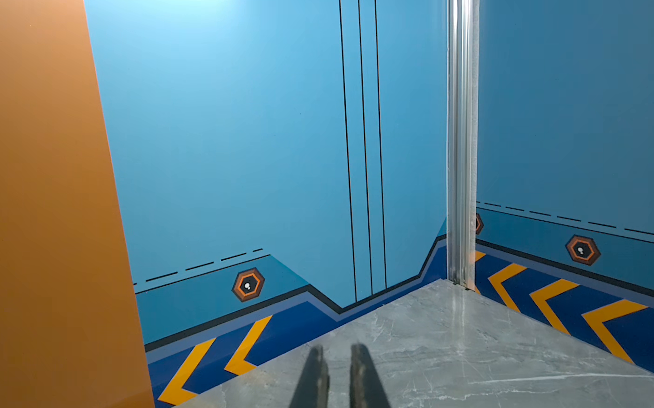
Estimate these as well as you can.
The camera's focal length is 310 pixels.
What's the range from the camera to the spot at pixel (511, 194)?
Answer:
about 584 millimetres
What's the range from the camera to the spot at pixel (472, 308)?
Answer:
about 559 millimetres
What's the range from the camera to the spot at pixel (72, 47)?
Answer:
about 323 millimetres
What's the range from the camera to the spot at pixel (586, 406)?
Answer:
about 361 millimetres
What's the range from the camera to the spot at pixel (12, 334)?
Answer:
about 341 millimetres
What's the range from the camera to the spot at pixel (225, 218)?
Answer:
about 435 millimetres
